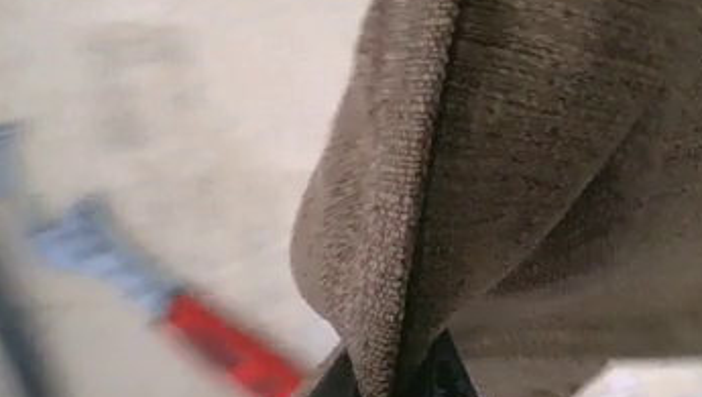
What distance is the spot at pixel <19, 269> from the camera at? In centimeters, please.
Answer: 59.8 cm from the camera.
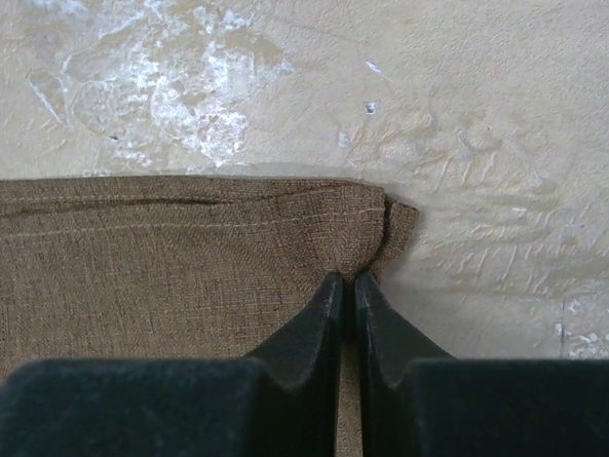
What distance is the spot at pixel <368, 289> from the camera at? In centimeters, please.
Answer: 12.3 cm from the camera.
